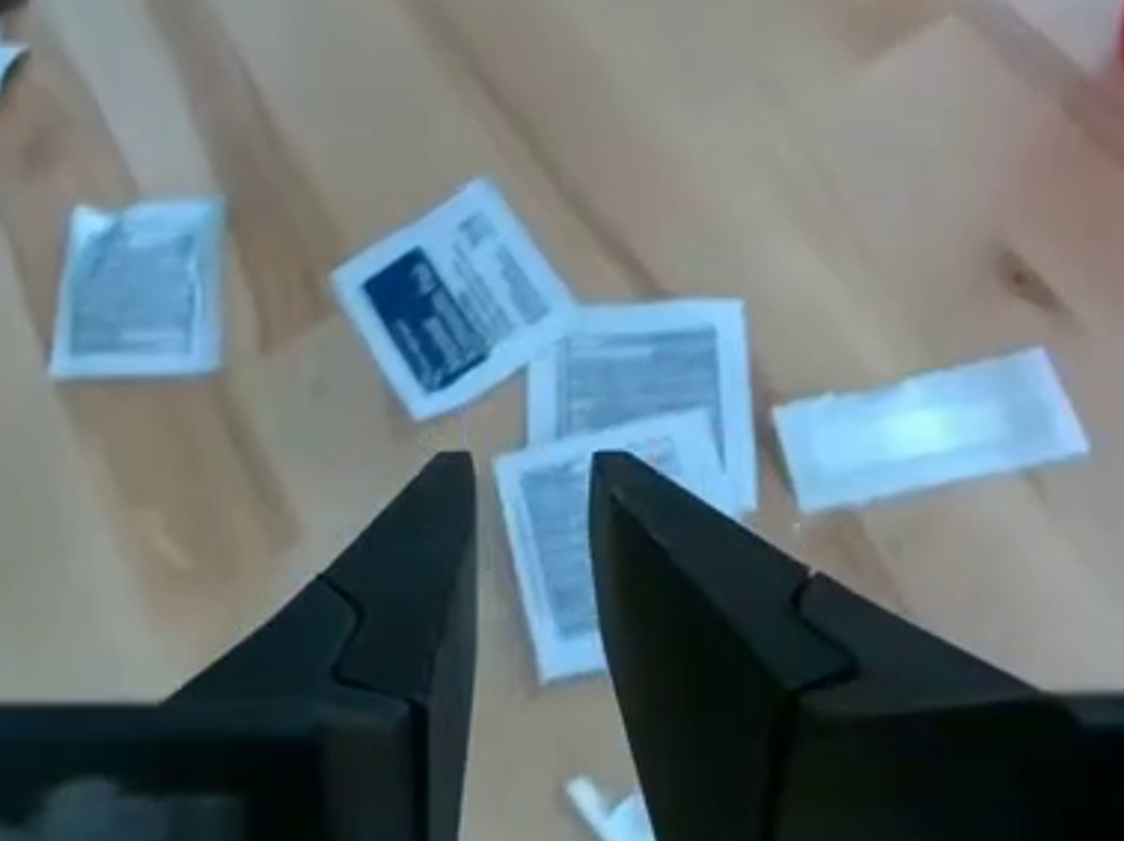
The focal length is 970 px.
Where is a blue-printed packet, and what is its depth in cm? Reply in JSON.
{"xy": [453, 298], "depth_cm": 24.3}
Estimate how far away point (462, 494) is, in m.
0.09
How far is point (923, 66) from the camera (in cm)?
24.2
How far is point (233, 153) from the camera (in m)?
0.28
